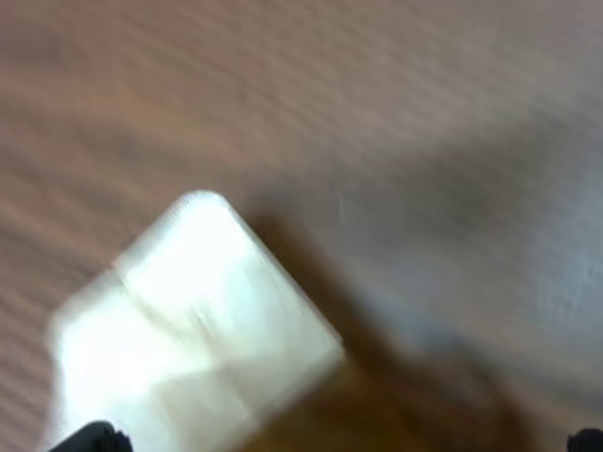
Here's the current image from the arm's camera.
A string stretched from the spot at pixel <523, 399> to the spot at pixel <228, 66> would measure 11 centimetres.
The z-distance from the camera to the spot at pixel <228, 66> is 17 centimetres.
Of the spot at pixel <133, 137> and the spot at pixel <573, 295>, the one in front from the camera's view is the spot at pixel <573, 295>.
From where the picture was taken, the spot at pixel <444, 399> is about 15 centimetres away.
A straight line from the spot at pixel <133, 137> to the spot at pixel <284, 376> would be 8 centimetres long.
